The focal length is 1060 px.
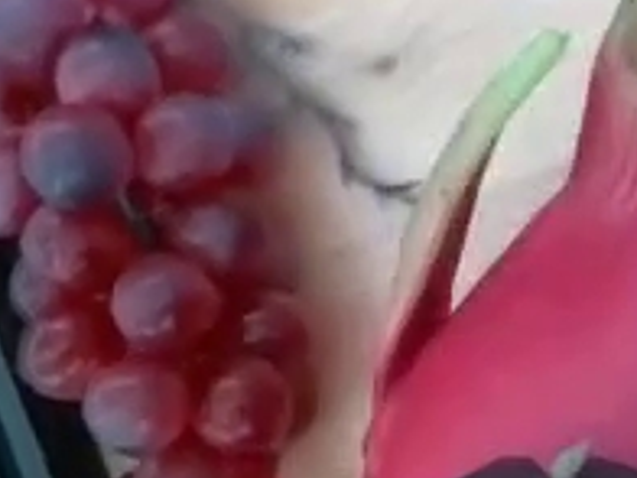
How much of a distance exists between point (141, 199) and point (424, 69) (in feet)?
0.204

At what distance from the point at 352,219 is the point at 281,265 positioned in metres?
0.019

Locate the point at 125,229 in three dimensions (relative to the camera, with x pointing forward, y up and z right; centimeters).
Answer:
(19.4, 0.1, -3.4)

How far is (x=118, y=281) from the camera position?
19.0 cm

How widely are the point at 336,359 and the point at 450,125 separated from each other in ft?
0.179

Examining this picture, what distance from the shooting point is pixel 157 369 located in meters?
0.186

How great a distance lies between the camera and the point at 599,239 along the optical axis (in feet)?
0.420

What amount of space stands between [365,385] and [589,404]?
0.108 metres

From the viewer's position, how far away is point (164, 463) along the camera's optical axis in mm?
194

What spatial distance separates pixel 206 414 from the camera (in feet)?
0.624

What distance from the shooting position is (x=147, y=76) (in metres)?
0.197

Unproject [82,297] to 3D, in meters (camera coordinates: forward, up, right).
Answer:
(0.194, -0.011, -0.041)

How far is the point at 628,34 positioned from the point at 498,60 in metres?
0.072

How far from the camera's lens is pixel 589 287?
125 millimetres

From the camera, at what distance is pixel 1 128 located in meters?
0.215

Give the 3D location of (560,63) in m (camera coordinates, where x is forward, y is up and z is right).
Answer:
(0.203, 0.034, 0.047)

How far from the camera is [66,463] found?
232mm
